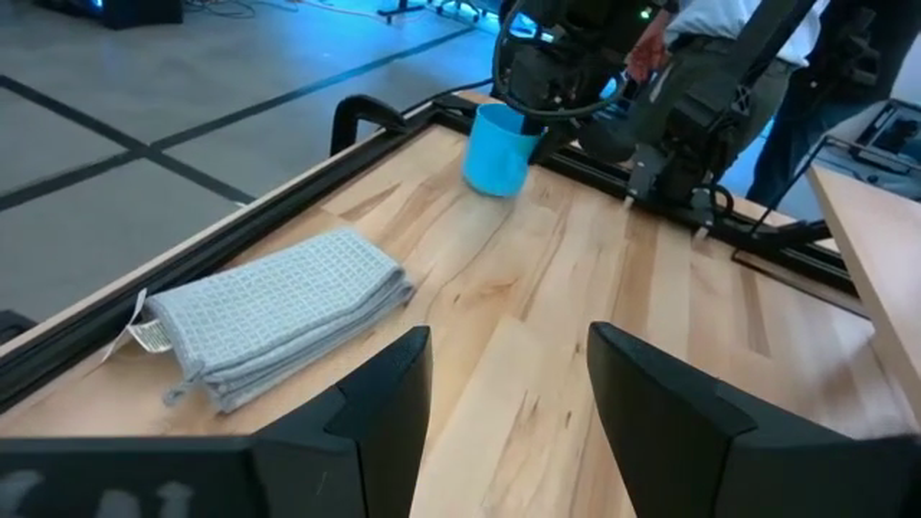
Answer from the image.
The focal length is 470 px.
At its longest, the grey-blue cloth @ (256, 318) measures roughly 17 centimetres.
For the grey-blue cloth @ (256, 318) versus the cup @ (500, 148), closer to the camera is the grey-blue cloth.
